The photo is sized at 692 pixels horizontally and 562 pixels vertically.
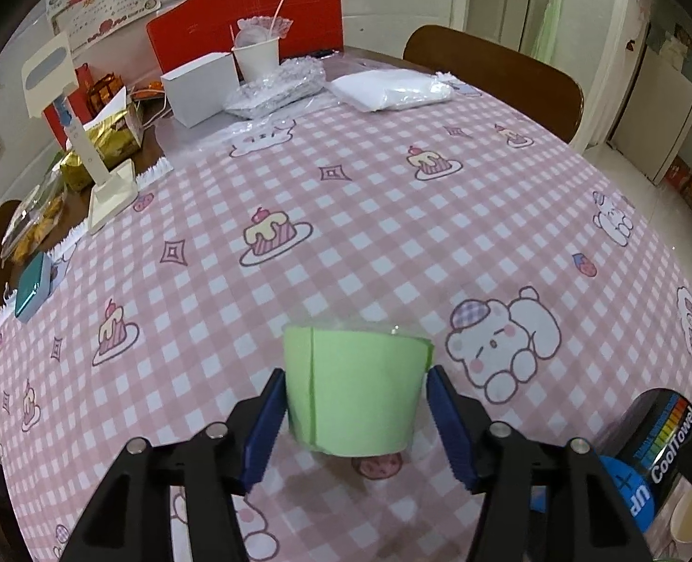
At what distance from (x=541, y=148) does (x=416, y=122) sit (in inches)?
6.20

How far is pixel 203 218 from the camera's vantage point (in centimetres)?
21.4

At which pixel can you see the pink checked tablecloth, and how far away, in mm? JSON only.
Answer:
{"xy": [354, 211], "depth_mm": 207}

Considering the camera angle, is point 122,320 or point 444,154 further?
point 444,154

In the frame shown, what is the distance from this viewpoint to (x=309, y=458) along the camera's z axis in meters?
0.123

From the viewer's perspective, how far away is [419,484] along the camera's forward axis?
113 mm

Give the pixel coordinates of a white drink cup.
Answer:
[258, 56]

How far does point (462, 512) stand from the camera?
10.1 cm

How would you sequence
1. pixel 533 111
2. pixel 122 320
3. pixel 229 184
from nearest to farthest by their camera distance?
pixel 122 320
pixel 229 184
pixel 533 111

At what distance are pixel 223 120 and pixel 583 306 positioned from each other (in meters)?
0.434

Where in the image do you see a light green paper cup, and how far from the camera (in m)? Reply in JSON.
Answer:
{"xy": [354, 390], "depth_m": 0.089}

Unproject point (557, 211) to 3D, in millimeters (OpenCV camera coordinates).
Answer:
(190, -67, 207)

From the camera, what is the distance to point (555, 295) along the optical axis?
163 mm

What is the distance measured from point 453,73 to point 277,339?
0.650 metres

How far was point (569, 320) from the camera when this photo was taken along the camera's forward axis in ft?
0.500

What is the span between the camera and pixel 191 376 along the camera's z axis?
14.6cm

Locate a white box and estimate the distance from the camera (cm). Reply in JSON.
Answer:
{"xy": [199, 89], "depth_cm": 29.7}

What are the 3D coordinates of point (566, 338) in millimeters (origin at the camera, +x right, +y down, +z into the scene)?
(143, 35, 146)

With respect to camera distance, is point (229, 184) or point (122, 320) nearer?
point (122, 320)

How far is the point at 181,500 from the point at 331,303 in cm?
14.9

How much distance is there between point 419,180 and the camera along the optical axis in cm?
22.5
